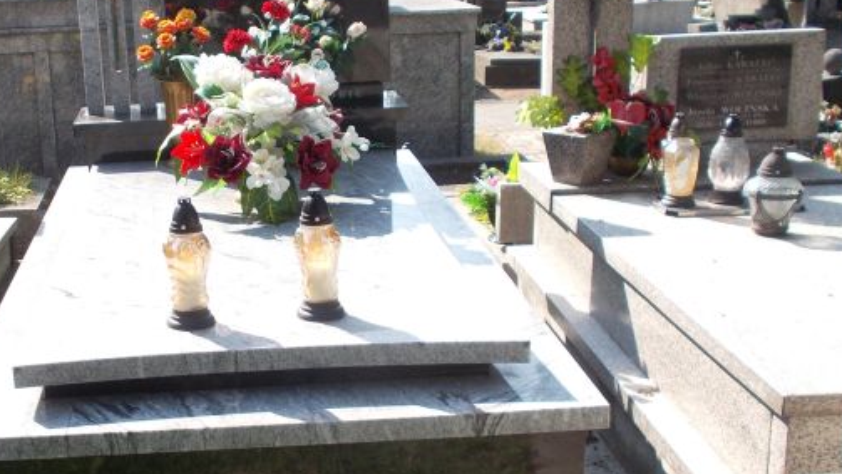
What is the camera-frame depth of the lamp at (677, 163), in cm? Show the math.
Edge pixels: (680, 113), (675, 214)
Physical span across the view ≈ 31.6 cm
Apparent span = √((680 − 675)² + (214 − 113)²) = 101 px
Focal length ≈ 1290 px
Distance from the camera = focal length × physical span / apparent span = 1290 × 31.6 / 101 = 403.6 cm
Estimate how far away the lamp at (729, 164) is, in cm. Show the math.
Edge pixels: (737, 114), (723, 204)
Physical span across the view ≈ 25.8 cm
Apparent span = √((737 − 723)² + (204 − 114)²) = 91 px
Distance from the camera = focal length × physical span / apparent span = 1290 × 25.8 / 91 = 365.7 cm
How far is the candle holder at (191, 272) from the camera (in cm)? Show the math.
Edge pixels: (184, 196), (192, 332)
Physical span across the view ≈ 26.7 cm
Apparent span = √((192 − 184)² + (332 − 196)²) = 136 px
Distance from the camera = focal length × physical span / apparent span = 1290 × 26.7 / 136 = 253.3 cm
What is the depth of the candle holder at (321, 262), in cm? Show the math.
Edge pixels: (314, 187), (321, 322)
Physical span across the view ≈ 25.2 cm
Apparent span = √((321 − 314)² + (322 − 187)²) = 135 px
Distance from the camera = focal length × physical span / apparent span = 1290 × 25.2 / 135 = 240.8 cm
